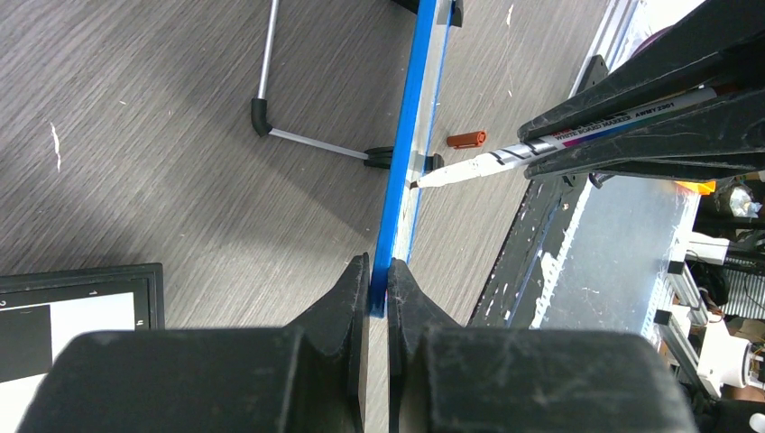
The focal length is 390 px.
- jaw tip to the marker distance (inches): 3.0
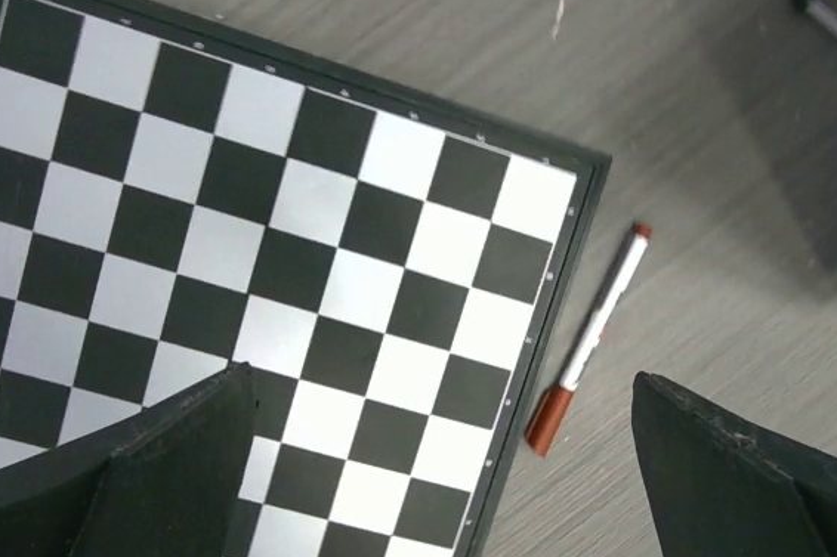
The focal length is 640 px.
- jaw tip to the marker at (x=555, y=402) distance (inches): 8.7
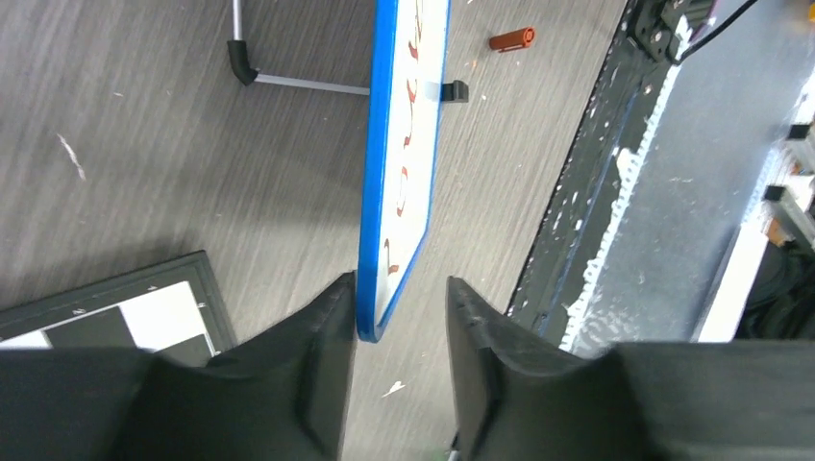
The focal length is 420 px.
- jaw tip to the small red-brown marker cap distance (inches): 10.3
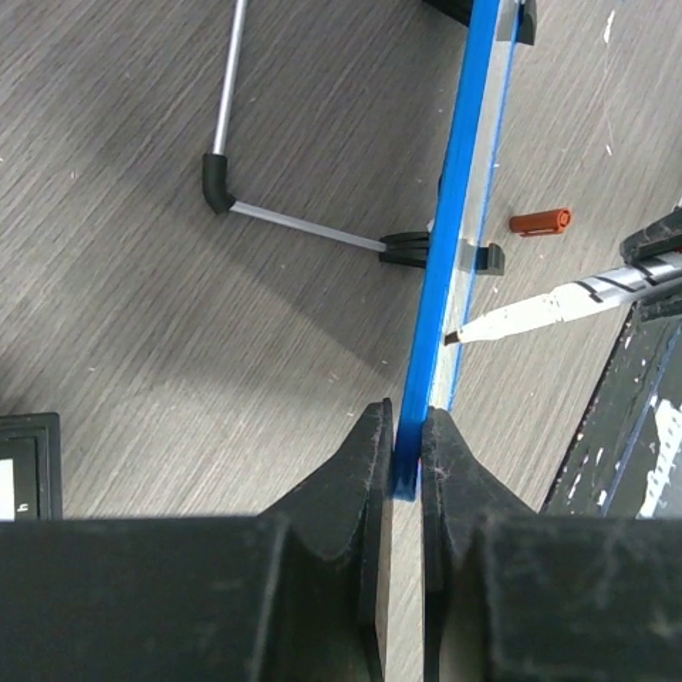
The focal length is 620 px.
- jaw tip to the marker at (x=607, y=290) distance (inches): 2.5
